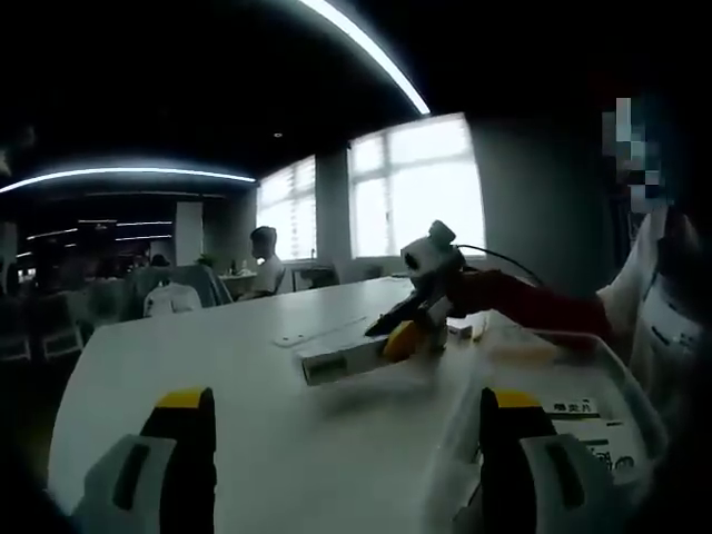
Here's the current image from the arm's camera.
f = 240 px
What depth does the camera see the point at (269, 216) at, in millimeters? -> 4281 millimeters, roughly.
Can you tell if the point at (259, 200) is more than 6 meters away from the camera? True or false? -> False
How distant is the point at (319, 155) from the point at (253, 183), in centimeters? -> Roughly 200.3 centimeters.
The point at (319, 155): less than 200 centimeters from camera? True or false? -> False
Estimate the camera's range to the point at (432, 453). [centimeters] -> 15.8 centimeters.
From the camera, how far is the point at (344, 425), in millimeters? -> Looks like 210 millimeters.
